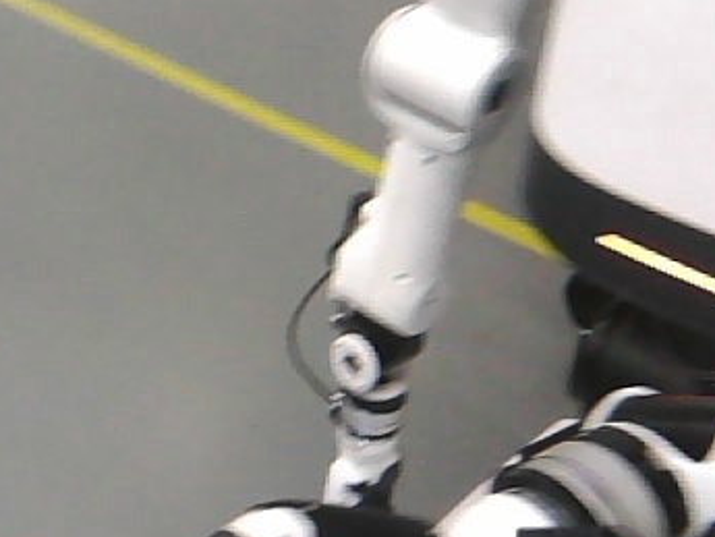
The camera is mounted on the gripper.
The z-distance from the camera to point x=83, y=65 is 2.50 m.
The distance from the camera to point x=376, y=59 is 0.76 m.
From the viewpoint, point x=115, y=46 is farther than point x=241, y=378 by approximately 0.94 m.
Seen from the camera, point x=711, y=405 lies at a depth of 0.42 m.
